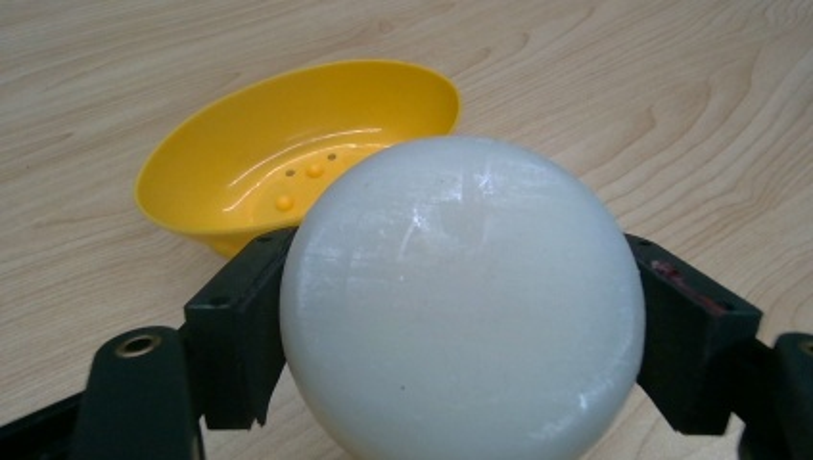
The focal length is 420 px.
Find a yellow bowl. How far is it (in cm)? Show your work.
Position in the image: (234, 177)
Endpoints: (157, 222), (417, 66)
Apparent size = √((417 − 157)² + (222 − 66)²) = 303 px
True size ≈ 12.1 cm
Distance = focal length × true size / apparent size = 420 × 12.1 / 303 = 16.8 cm
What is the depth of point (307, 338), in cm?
6.7
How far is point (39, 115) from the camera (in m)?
0.240
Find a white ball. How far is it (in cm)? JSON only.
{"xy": [461, 313], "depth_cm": 6.6}
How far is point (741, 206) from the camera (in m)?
0.212
